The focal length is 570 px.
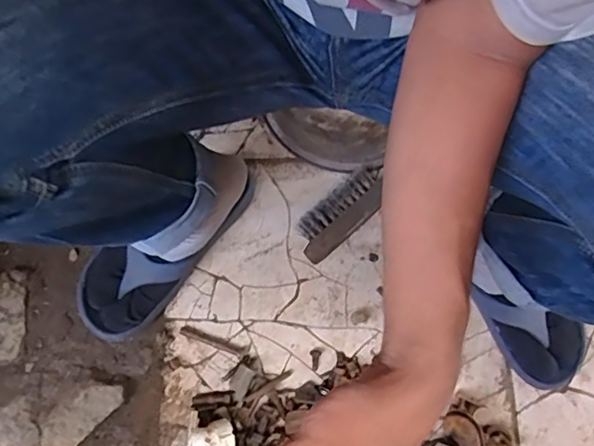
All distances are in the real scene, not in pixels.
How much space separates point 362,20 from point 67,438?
0.52 metres

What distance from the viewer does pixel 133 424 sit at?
0.64 meters

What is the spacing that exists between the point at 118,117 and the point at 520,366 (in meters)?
0.49

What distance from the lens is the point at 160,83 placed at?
0.37 metres

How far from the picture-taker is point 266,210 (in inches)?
27.67

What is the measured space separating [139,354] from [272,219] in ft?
0.73

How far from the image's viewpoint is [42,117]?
0.997 ft

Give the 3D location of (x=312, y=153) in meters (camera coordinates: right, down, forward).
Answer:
(0.019, -0.085, 0.705)

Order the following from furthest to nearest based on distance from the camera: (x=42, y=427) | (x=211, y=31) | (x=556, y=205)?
(x=42, y=427) → (x=211, y=31) → (x=556, y=205)

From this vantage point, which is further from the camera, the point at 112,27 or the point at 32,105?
the point at 112,27

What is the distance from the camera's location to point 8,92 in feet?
0.94

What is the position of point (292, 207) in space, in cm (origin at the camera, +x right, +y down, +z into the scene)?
(-0.5, -1.9, 70.3)

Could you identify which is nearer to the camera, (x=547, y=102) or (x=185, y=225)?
(x=547, y=102)

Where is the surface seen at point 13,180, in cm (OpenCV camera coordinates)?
(-14.8, -2.2, 30.5)

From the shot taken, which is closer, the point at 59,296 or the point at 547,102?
the point at 547,102

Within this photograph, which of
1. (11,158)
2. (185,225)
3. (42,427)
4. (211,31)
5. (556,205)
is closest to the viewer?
(11,158)

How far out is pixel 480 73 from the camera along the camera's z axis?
1.137ft

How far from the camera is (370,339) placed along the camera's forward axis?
2.134 ft

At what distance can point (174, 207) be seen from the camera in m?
0.52

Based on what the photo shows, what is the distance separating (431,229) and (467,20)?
130mm

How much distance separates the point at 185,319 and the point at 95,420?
5.67 inches

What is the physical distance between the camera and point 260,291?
67.5 cm

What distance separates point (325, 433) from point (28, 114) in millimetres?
222
